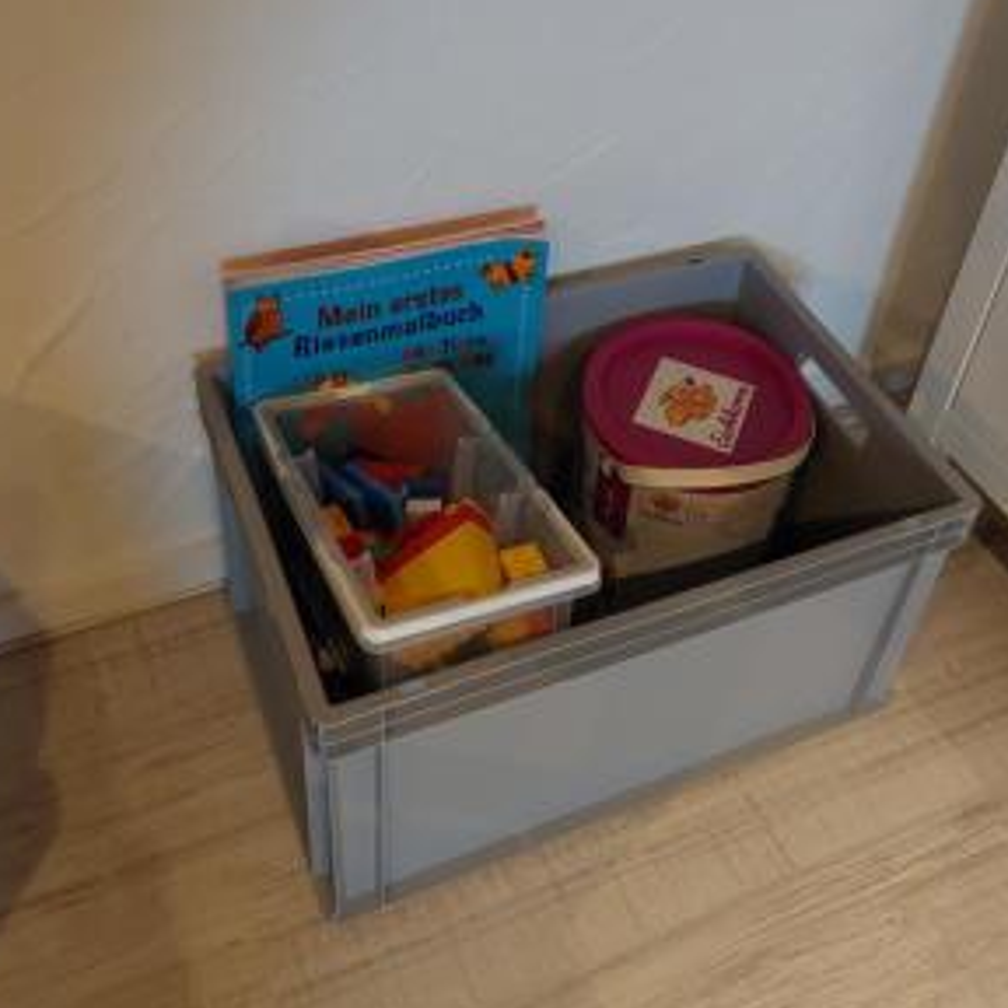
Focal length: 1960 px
distance camera to the gray plastic storage crate:
143 centimetres
measured distance the gray plastic storage crate at x=614, y=663 to the white and pink container at x=687, y=442:
22 centimetres
estimated 3D distance, pixel x=197, y=36 to the plastic storage box lid rim at x=446, y=610:
44 centimetres
the white and pink container camera range:
158 centimetres
distance pixel x=474, y=547 to the children's book at x=397, y=309:
21 centimetres
the children's book at x=397, y=309 camera distance:
156 centimetres
real distance pixel x=607, y=719 to pixel x=334, y=778:
23 centimetres
